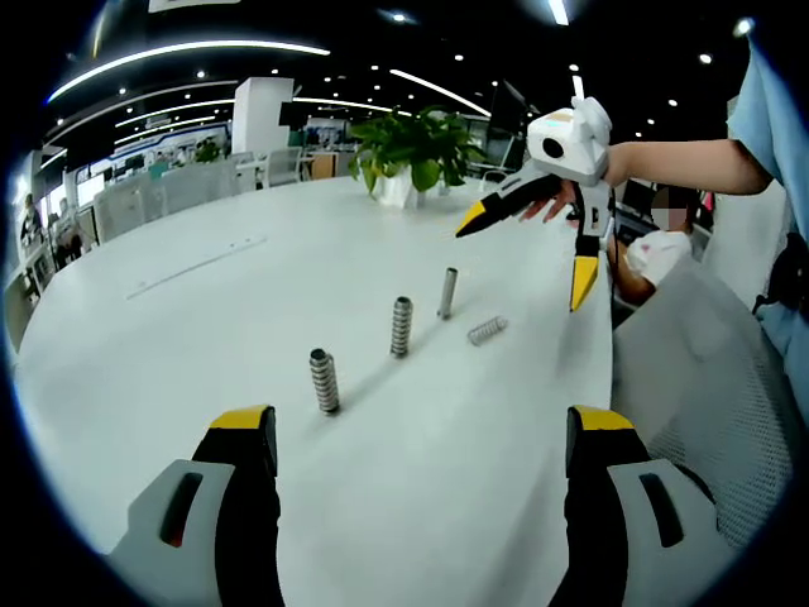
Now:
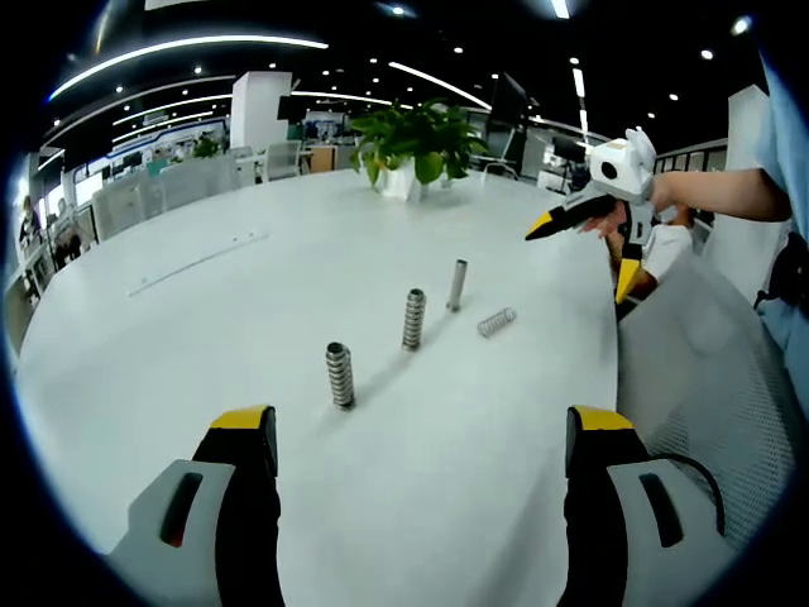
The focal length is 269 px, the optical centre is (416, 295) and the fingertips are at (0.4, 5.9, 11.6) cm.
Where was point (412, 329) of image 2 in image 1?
[400, 337]
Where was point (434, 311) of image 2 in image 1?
[423, 319]
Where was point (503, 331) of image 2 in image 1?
[493, 339]
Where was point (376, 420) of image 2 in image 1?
[366, 425]
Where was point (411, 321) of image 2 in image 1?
[398, 329]
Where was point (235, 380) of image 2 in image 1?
[228, 382]
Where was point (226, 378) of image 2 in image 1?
[219, 381]
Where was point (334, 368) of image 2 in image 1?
[318, 374]
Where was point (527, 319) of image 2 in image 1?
[519, 327]
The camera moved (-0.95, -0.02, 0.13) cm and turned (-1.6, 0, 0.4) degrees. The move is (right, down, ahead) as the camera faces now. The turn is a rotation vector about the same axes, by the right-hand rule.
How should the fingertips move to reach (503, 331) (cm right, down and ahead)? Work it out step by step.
In image 1: (493, 339)
Lens distortion: small
With the camera's turn undone = (493, 339) rotated by (1.6, 0, -0.4) degrees = (493, 331)
Parallax in x = 493 - 503 = -10 px
Pixels from centre = 493 - 416 = 77 px
Depth = (focal length × move right - pixels from centre × move ahead) / parallax = (269 × (-0.95) - 77 × 0.13) / (-10) = (-255.55 - 10.01) / (-10) = -265.56 / (-10) = 26.6 cm
Right of the camera ≈ 9.0 cm
Down from the camera ≈ 3.7 cm
From the fingertips = (right, down, depth) - fingertips = (9.0, 3.7, 26.6) - (0.4, 5.9, 11.6) = (8.6, -2.2, 15.0) cm
Between the fingers? no
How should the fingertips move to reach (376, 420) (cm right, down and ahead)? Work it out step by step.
In image 1: (366, 425)
Lens distortion: too large to triangulate
Estimated depth ≈ 17.2 cm
Right of the camera ≈ -2.8 cm
Down from the camera ≈ 8.7 cm
From the fingertips = (right, down, depth) - fingertips = (-2.8, 8.7, 17.2) - (0.4, 5.9, 11.6) = (-3.2, 2.8, 5.6) cm
Between the fingers? no
